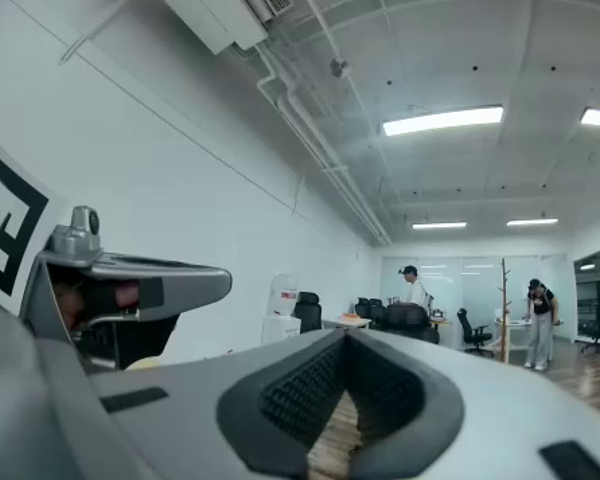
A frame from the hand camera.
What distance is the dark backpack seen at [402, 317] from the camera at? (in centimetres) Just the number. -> 127.7
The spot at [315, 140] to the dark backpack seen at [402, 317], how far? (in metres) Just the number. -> 2.005
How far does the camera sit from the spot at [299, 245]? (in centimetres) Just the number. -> 271.4
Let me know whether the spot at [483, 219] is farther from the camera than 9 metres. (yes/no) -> No.
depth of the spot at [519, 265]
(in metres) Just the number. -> 3.071
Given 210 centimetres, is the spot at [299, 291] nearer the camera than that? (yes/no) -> No.
